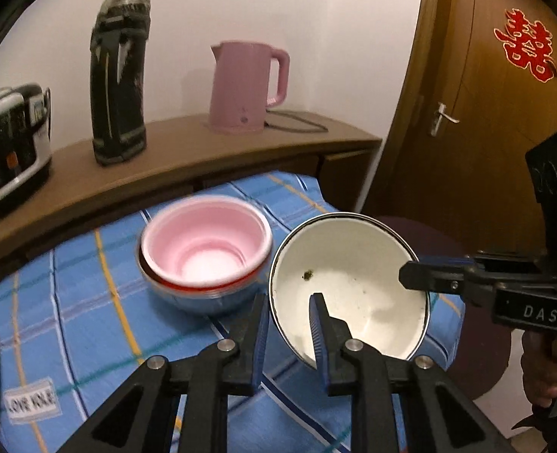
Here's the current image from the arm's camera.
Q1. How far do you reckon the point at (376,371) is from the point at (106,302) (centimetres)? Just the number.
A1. 24.7

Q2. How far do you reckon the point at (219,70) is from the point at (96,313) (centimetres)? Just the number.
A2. 51.9

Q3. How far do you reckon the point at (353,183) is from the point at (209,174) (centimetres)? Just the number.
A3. 57.3

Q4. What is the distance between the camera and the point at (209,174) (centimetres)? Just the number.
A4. 40.2

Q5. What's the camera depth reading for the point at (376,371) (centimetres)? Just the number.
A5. 5.9

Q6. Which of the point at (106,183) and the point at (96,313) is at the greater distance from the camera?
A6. point at (106,183)

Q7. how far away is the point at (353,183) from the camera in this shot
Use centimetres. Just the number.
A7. 81.2

